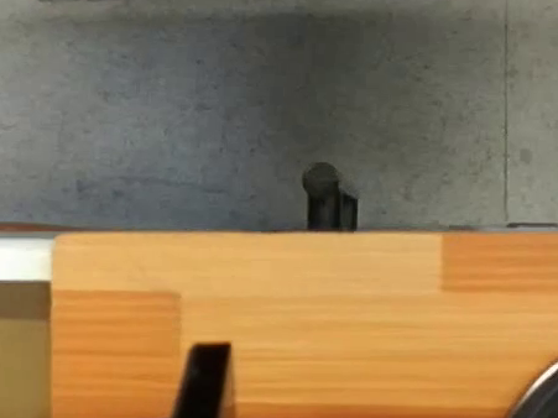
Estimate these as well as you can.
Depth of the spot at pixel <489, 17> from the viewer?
approx. 81.7 cm
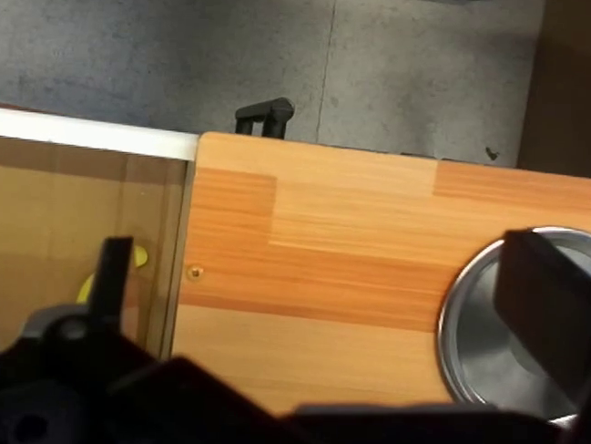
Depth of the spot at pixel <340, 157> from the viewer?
approx. 29.7 cm
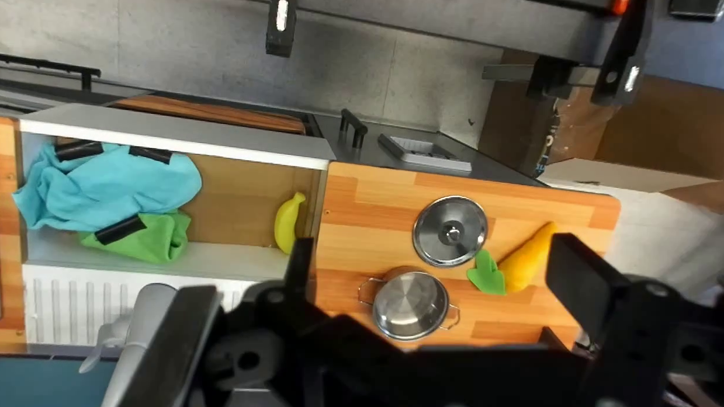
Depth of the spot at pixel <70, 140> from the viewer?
approx. 52.1 cm
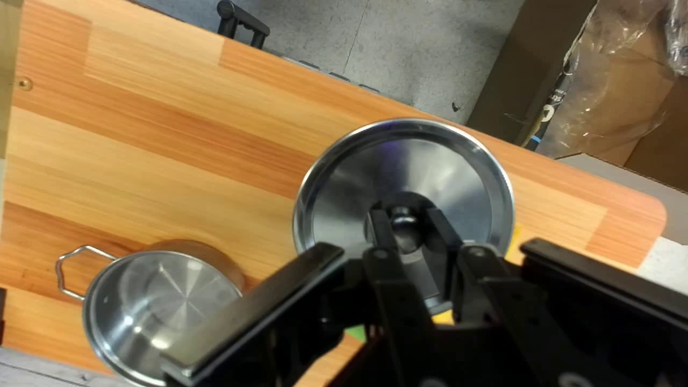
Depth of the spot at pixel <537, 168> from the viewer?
approx. 24.1 cm
